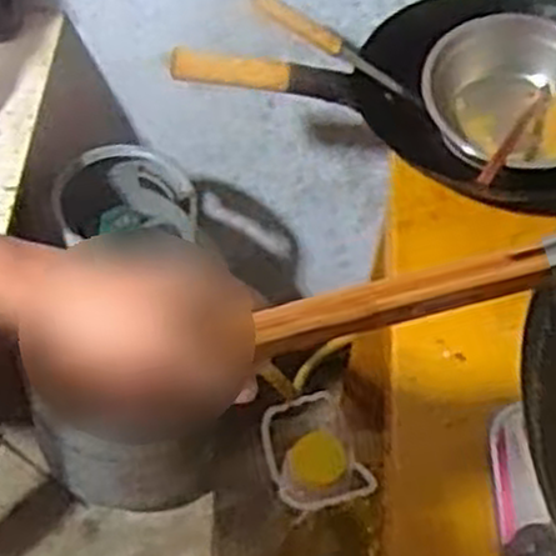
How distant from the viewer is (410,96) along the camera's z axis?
3.725 ft

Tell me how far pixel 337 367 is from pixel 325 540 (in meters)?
0.287

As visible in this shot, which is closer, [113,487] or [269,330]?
[269,330]

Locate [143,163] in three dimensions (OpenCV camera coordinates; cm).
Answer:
(-18.6, -15.8, 134.0)

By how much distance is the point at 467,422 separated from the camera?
3.226ft

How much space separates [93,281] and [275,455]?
0.858 metres

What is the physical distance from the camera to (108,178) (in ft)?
4.381

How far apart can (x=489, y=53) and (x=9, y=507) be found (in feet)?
3.784

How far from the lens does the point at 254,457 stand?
1524 millimetres

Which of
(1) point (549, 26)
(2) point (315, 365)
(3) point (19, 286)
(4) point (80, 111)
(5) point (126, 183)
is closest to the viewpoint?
(3) point (19, 286)

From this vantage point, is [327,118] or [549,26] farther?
[327,118]

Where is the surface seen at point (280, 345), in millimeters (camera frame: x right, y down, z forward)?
(1, 37, 553)

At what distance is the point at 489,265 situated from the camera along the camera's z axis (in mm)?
564

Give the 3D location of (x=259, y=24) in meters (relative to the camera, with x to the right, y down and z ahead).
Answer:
(-0.025, -0.342, 1.303)

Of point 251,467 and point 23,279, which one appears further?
point 251,467

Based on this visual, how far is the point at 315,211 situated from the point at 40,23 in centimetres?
56.6

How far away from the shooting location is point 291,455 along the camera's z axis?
51.19 inches

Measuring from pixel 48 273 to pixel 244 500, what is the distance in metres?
1.118

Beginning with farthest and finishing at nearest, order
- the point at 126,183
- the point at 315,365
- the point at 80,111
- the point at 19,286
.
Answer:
the point at 315,365, the point at 80,111, the point at 126,183, the point at 19,286

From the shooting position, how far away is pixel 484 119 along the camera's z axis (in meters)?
1.202

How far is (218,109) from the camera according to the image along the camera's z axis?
1447 mm

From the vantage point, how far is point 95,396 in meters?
0.532

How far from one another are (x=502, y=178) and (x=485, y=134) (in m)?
0.136
